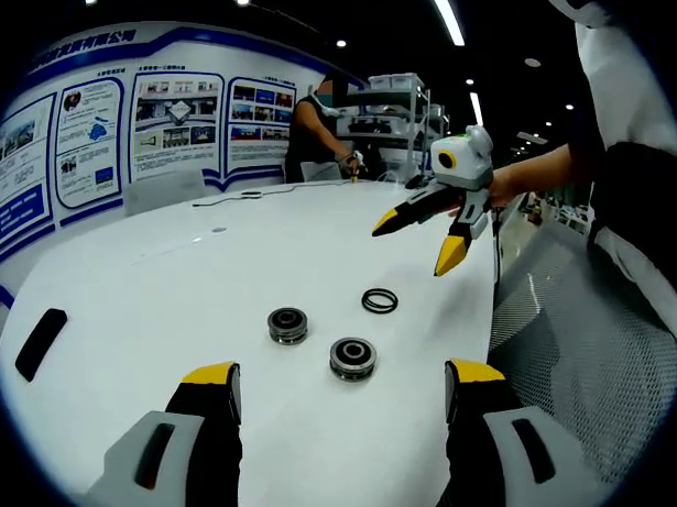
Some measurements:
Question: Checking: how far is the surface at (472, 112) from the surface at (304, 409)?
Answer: 6.07 meters

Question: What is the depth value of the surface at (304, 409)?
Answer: 0.15 meters

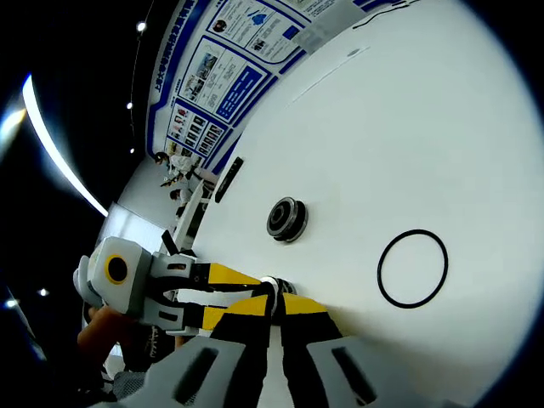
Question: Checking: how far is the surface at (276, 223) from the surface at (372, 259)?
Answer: 0.09 meters

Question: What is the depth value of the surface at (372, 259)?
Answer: 0.10 meters

